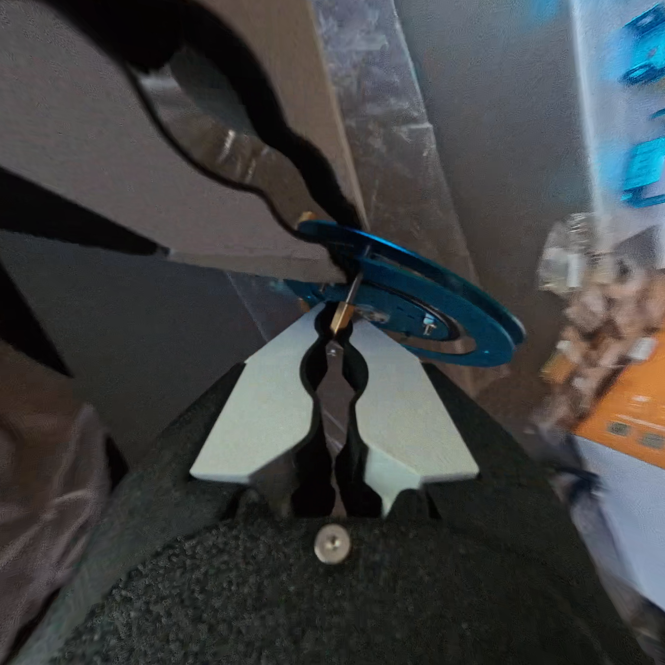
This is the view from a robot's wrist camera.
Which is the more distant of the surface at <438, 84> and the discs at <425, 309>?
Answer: The surface at <438, 84>.
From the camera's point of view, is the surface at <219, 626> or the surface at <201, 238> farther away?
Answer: The surface at <201, 238>.
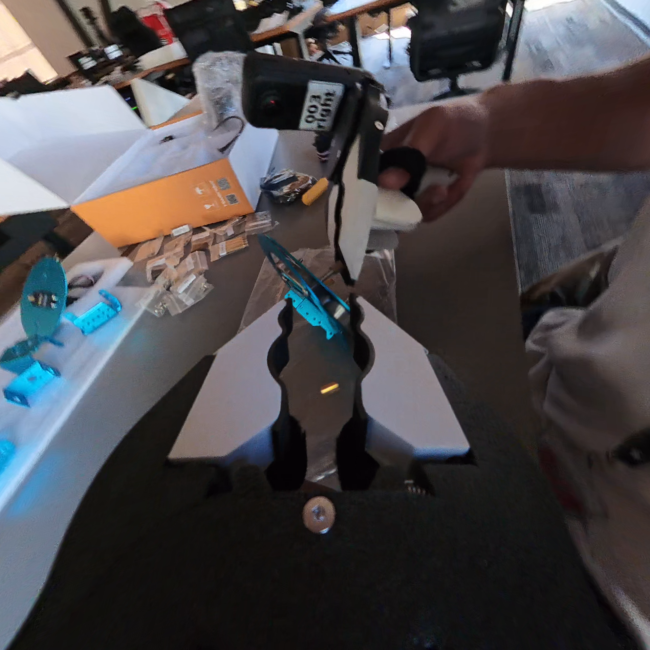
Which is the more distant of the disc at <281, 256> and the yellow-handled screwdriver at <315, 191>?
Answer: The yellow-handled screwdriver.
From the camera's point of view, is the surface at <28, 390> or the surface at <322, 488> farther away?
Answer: The surface at <28, 390>.
